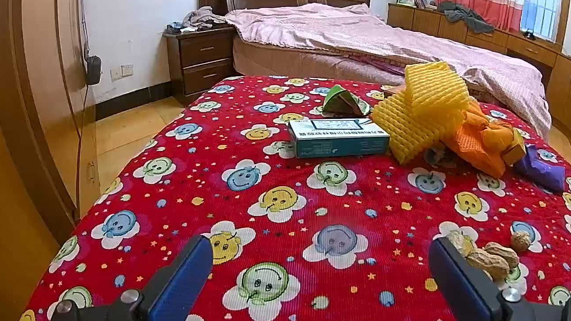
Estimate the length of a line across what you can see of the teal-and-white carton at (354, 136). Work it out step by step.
True size ~ 9.0 cm
Edges: (293, 138), (389, 135)
Size in pixels = sqrt((389 - 293)**2 + (138 - 135)**2) = 96 px
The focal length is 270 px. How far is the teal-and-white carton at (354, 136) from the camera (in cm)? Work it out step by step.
Distance = focal length * true size / size in pixels = 270 * 9.0 / 96 = 25.3 cm
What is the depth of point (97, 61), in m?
1.05
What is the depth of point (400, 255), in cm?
16.1
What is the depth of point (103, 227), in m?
0.15
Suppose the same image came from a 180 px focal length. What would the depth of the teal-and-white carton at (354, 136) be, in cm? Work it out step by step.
Distance = focal length * true size / size in pixels = 180 * 9.0 / 96 = 16.9 cm
